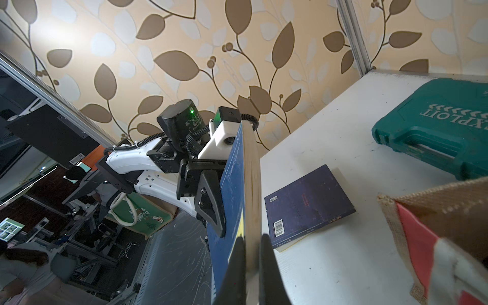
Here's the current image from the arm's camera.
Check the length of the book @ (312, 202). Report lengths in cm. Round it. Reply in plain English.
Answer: A ruler laid along the book @ (312, 202) would read about 20cm.
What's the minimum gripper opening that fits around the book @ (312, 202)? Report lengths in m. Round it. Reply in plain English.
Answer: In reality, the book @ (312, 202) is 0.14m wide.
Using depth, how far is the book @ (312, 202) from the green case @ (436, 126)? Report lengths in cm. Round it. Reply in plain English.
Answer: In the real scene, the book @ (312, 202) and the green case @ (436, 126) are separated by 28cm, point to point.
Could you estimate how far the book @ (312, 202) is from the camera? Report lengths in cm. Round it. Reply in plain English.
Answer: The range from the camera to the book @ (312, 202) is 43cm.
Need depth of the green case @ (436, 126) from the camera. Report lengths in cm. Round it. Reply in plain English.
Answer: The distance from the camera to the green case @ (436, 126) is 34cm.
